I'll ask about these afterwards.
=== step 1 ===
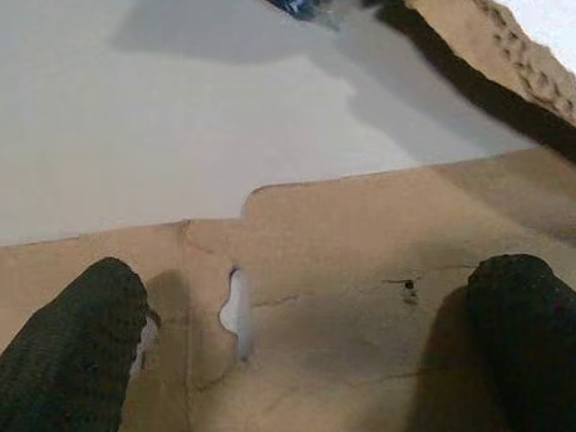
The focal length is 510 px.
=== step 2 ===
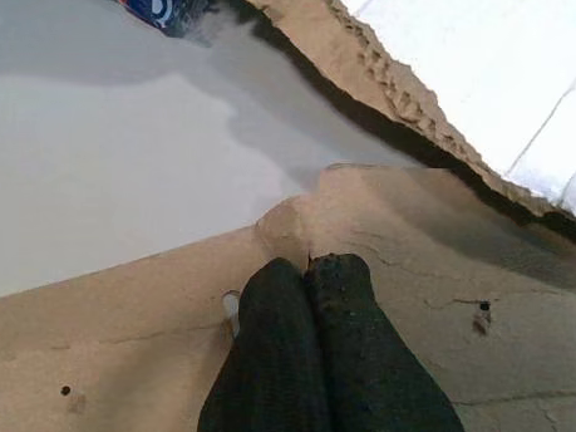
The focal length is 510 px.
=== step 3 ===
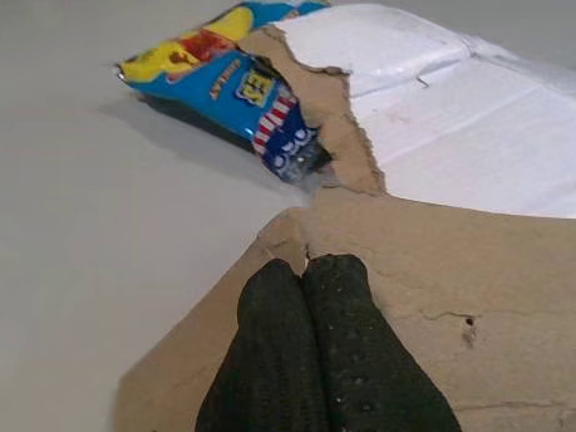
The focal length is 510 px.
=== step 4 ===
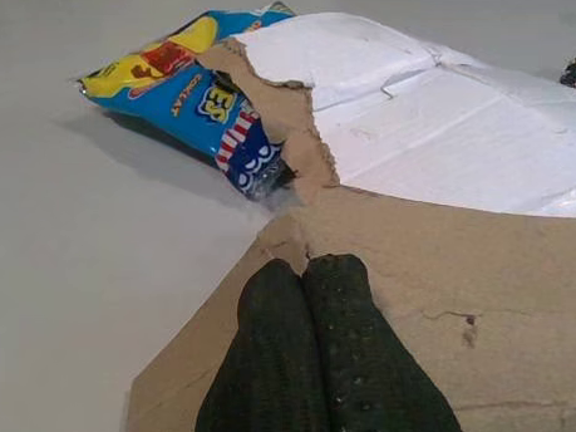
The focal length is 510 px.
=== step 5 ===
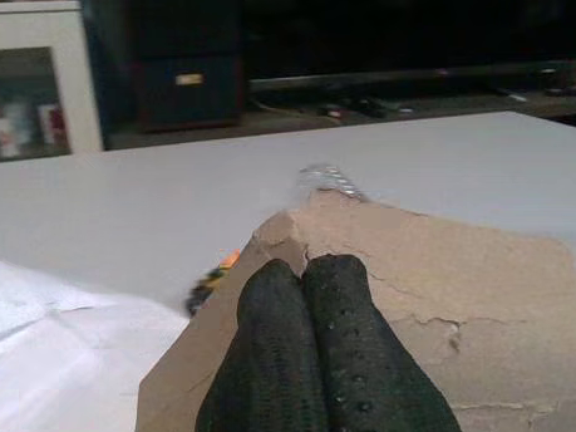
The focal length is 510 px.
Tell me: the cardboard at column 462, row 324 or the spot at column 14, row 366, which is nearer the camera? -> the cardboard at column 462, row 324
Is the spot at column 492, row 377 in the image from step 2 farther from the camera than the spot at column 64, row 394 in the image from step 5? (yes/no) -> no
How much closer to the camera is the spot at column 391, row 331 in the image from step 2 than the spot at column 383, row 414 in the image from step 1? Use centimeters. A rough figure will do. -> 2 cm
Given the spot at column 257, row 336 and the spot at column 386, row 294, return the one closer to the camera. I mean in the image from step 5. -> the spot at column 257, row 336
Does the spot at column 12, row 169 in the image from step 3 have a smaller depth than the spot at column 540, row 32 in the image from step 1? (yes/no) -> no
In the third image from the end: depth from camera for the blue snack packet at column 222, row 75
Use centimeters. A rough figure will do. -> 25 cm
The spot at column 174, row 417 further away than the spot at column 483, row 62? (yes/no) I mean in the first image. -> no
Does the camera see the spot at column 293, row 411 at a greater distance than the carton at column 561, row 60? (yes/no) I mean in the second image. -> no
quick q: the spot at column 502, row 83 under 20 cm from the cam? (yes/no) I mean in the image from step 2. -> yes
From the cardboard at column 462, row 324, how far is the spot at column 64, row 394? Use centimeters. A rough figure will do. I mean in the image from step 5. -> 14 cm
